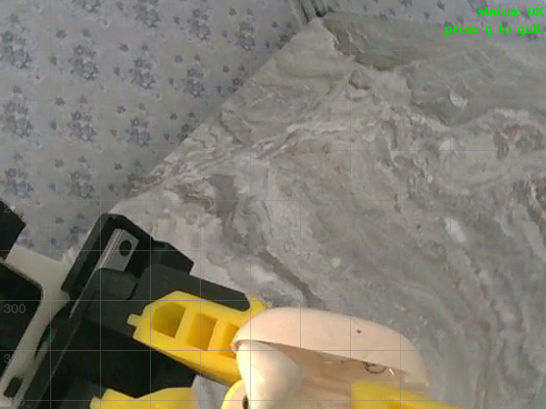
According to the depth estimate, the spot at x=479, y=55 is 60 cm from the camera.
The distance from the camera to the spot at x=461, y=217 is 47 cm.
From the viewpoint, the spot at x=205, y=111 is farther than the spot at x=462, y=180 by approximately 32 cm.
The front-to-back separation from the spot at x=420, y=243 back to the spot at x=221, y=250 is 10 cm.
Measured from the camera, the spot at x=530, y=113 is 52 cm away.
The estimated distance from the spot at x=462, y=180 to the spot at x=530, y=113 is 10 cm.
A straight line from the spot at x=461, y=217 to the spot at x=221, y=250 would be 26 cm long.
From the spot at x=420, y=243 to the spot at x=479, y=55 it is 27 cm.
